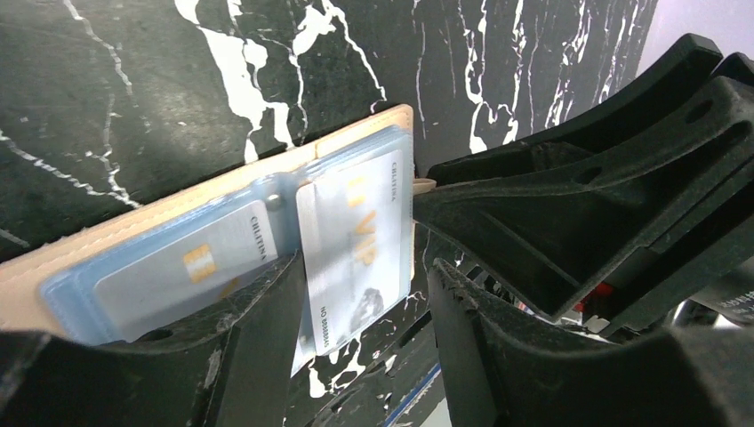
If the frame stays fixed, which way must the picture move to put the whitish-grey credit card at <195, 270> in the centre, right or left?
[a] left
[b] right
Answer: [b] right
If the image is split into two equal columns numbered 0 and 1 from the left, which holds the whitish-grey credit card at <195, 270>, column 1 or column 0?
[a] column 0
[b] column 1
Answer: [a] column 0
